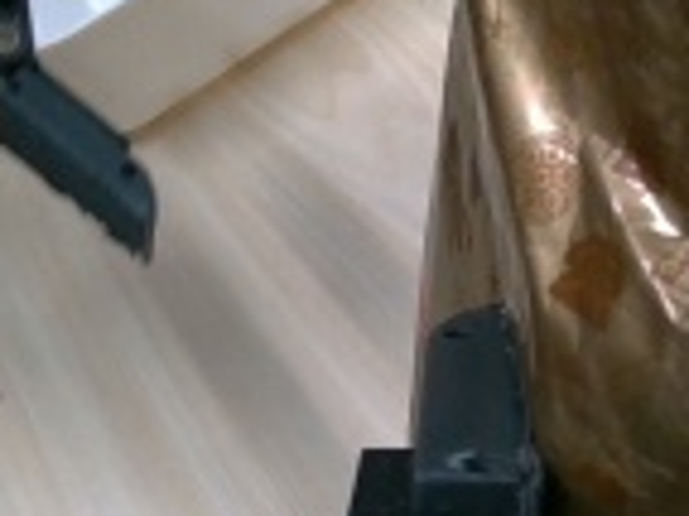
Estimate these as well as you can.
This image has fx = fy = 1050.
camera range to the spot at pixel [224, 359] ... 30.4 cm.
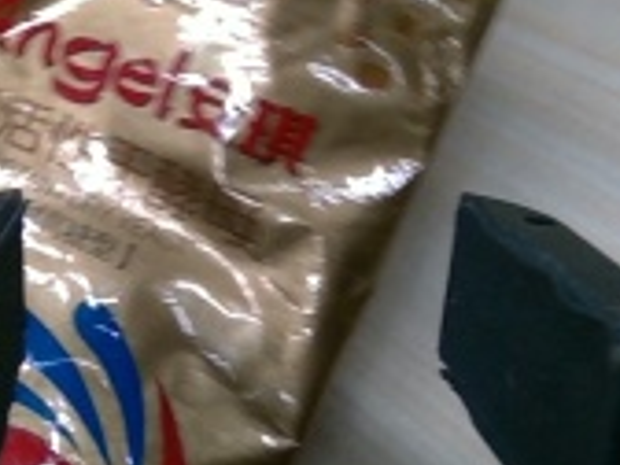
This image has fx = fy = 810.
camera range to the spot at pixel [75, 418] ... 12.1 cm.
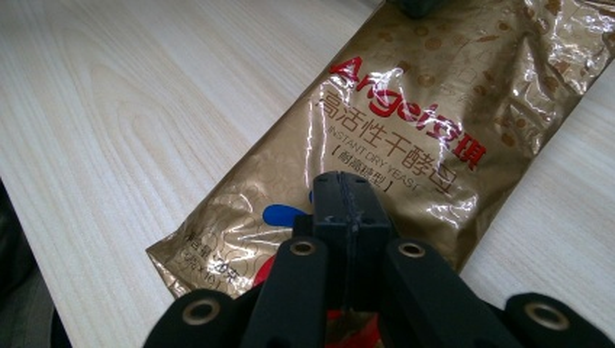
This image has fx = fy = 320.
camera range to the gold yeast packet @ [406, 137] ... 11.0 cm.
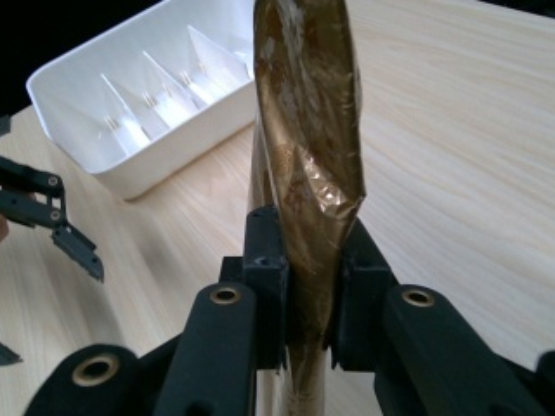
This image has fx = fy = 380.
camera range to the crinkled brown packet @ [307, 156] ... 7.5 cm.
